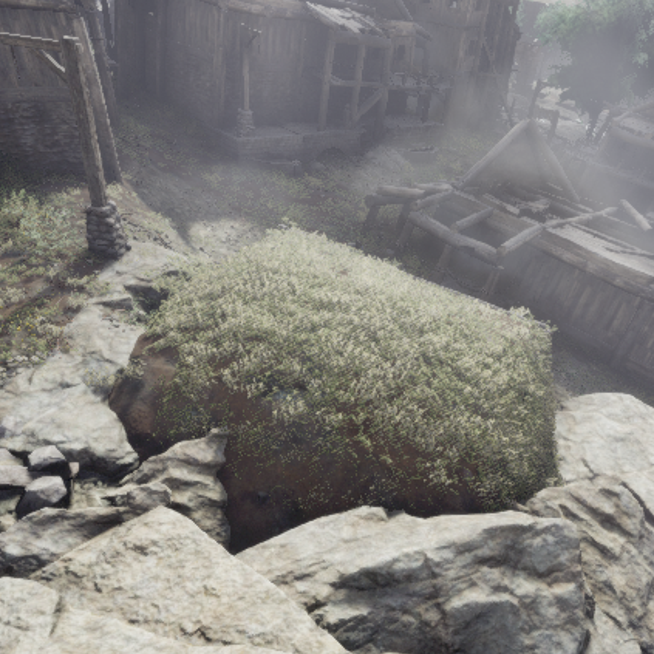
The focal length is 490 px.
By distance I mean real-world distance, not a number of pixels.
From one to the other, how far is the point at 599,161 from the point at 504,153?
13049mm

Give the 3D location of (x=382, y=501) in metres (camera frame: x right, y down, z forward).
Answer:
(1.00, 3.03, 8.49)

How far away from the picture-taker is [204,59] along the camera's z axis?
2524 cm

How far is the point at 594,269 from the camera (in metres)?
17.1

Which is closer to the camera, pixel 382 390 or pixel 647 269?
pixel 382 390

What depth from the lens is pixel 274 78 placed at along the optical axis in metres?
27.1

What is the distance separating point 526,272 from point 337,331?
463 inches

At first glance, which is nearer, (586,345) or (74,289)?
(74,289)

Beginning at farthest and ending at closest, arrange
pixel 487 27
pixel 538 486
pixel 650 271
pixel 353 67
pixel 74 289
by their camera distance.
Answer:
pixel 487 27 → pixel 353 67 → pixel 650 271 → pixel 74 289 → pixel 538 486

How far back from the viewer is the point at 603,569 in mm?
8330

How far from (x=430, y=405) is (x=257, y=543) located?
3972 mm

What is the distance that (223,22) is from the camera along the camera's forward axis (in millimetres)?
23780

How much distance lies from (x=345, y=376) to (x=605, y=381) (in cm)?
1133

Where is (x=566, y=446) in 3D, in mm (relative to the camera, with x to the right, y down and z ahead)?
(6451, 3196, 12540)

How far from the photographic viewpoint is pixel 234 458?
901cm

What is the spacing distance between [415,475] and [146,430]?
4.95 m

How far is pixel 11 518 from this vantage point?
7674mm

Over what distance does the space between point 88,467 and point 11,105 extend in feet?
42.2

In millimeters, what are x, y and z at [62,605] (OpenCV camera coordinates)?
(-3004, 3221, 6105)

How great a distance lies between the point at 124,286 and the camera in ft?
41.1

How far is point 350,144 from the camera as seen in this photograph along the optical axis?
95.6ft

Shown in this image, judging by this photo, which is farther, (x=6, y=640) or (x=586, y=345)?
(x=586, y=345)

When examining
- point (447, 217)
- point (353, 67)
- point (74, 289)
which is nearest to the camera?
point (74, 289)
